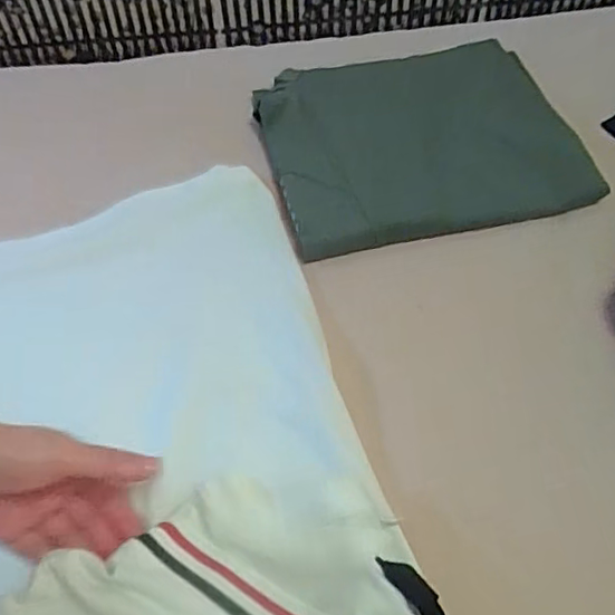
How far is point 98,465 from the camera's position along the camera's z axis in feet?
1.241

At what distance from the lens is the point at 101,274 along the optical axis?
553mm

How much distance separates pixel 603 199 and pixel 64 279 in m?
0.457

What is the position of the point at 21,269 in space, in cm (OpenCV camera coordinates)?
(-23.9, -3.2, 54.6)

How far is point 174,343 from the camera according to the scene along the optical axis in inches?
21.40

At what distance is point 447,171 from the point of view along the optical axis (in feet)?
1.815

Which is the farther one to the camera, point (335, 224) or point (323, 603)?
point (335, 224)

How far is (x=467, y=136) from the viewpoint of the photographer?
0.563 m

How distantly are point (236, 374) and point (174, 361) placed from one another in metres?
0.058

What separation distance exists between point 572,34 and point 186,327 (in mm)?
531

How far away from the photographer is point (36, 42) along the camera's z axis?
1214mm

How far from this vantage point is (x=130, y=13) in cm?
119.3

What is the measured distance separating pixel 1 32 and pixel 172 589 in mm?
1152

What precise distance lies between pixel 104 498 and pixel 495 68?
49.7cm

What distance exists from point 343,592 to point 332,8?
43.89 inches

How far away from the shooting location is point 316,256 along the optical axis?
0.534 m

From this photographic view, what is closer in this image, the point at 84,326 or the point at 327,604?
the point at 327,604

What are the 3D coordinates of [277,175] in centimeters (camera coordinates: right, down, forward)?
(-2.6, -11.5, 57.2)

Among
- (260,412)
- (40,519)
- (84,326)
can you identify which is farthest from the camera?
(84,326)

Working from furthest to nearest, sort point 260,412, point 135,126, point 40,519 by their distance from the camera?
point 135,126 → point 260,412 → point 40,519

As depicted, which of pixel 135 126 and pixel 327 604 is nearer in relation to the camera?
pixel 327 604

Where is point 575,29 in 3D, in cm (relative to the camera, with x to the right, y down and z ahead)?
(29.7, -30.8, 72.7)

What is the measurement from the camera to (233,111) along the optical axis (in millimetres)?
784
